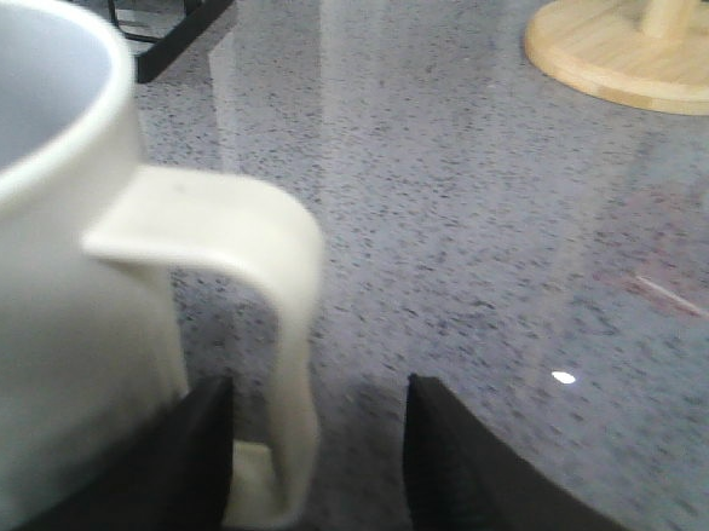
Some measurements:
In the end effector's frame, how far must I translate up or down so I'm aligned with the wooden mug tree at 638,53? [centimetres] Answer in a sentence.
The up/down offset of the wooden mug tree at 638,53 from the tool axis, in the gripper's own frame, is 7 centimetres up.
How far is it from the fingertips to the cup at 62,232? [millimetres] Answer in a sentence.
Right now, the cup at 62,232 is 66 millimetres from the gripper tips.
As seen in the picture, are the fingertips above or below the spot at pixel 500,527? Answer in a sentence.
In the picture, the fingertips are above the spot at pixel 500,527.
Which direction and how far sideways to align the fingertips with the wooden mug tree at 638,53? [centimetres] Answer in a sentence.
The left-right offset of the wooden mug tree at 638,53 with respect to the end effector is 15 centimetres right.
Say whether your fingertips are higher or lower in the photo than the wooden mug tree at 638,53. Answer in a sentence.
The fingertips are lower in the photo.
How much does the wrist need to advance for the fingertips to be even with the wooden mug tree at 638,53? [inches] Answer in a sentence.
In the pointing direction, the distance still to close between the jaws and the wooden mug tree at 638,53 is 8 inches.
